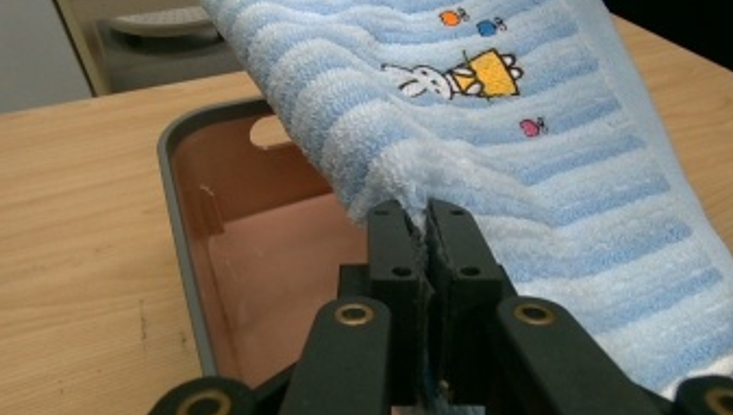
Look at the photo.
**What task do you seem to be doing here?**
Moving a towel at a tray

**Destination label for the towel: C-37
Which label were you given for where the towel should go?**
C-37

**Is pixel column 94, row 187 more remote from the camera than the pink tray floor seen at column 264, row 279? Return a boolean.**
True

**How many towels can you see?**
One

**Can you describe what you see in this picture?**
A black gripper is pinching a blue and white striped towel with an embroidered cartoon character, partly over a pinkish-brown tray with a grey rim on a wooden table.

